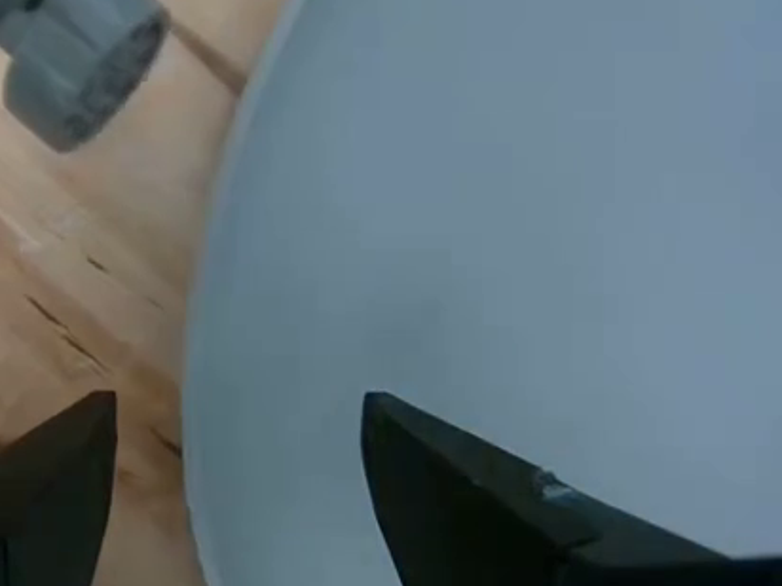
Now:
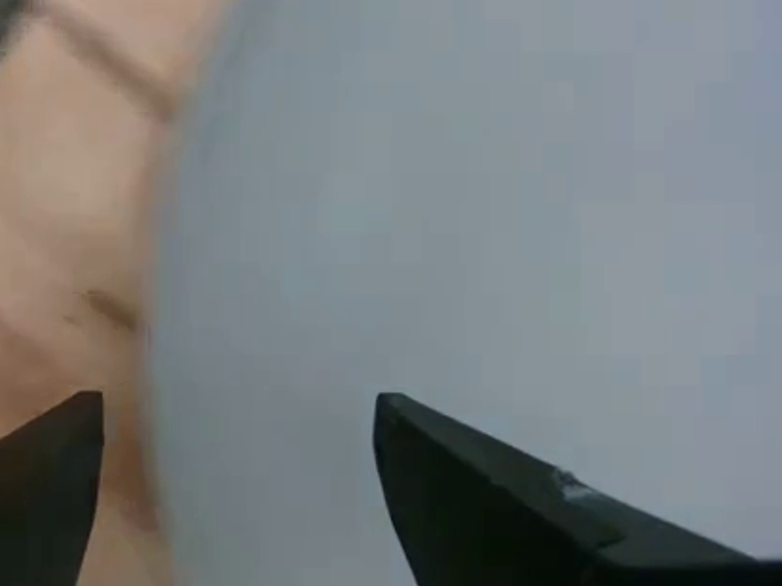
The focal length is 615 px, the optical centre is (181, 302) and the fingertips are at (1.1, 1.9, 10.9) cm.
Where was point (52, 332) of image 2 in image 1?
[173, 364]
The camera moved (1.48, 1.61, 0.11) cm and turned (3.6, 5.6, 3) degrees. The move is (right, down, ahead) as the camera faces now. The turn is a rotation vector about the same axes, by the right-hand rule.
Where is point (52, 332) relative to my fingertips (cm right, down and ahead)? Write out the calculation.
In image 1: (173, 364)
Lens distortion: small
Corrected for the turn = (173, 364) rotated by (-3.6, -5.6, -3) degrees = (117, 406)
Shift in y = 406 - 332 = 74 px
Pixels from centre = 406 - 302 = 104 px
Depth = (focal length × move down - pixels from centre × move ahead) / shift = (615 × 1.61 - 104 × 0.11) / 74 = (990.15 - 11.44) / 74 = 978.71 / 74 = 13.2 cm
Right of the camera = (x - centre x) × depth / focal length = (52 - 181) × 13.2 / 615 = -2.8 cm
Down from the camera = (y - centre y) × depth / focal length = (332 - 302) × 13.2 / 615 = 0.6 cm
Offset = (right, down, depth) - fingertips = (-2.8, 0.6, 13.2) - (1.1, 1.9, 10.9) = (-3.9, -1.3, 2.3) cm
Is that point where the fingertips would close? no
